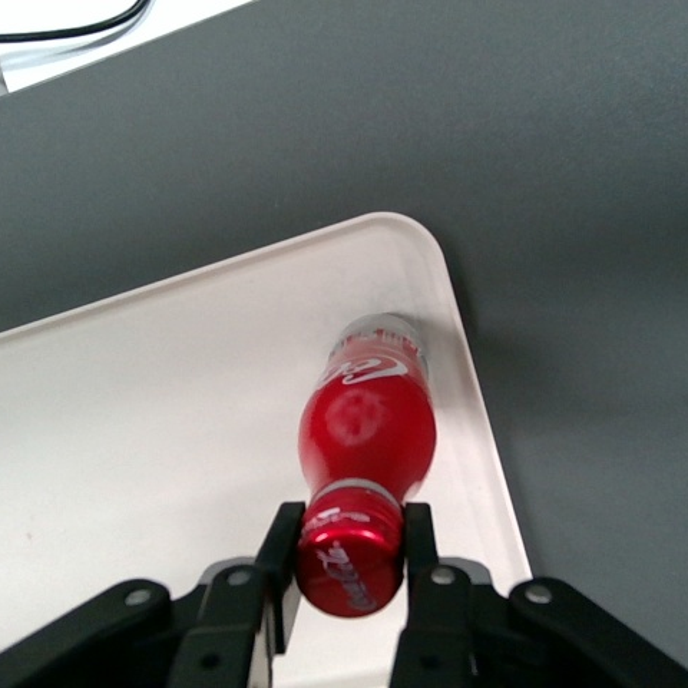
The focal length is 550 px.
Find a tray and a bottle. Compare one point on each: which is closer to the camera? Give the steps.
Tray: at (106, 443), depth ≈ 34.0 cm
Bottle: at (367, 426), depth ≈ 17.8 cm
Comparison: 17.8 < 34.0
Answer: bottle
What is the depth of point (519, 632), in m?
0.10
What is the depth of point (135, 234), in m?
0.32
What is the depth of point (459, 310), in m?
0.30
